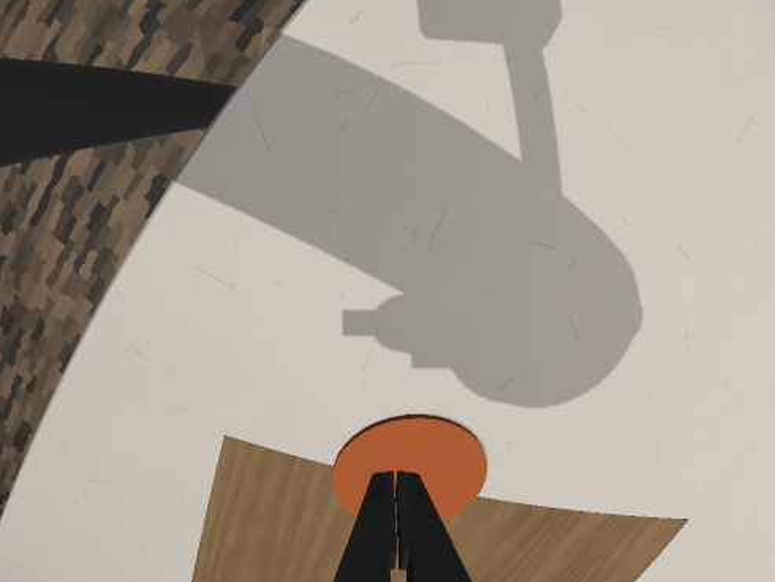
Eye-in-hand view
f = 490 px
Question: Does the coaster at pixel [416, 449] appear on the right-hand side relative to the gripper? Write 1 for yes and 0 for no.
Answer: 1

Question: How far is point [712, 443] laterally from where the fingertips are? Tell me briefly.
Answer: Maybe 23.4 centimetres right.

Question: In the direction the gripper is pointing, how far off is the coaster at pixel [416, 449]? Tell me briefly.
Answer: Around 8.8 centimetres to go.

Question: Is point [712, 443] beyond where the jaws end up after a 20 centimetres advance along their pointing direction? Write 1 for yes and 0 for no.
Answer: 0

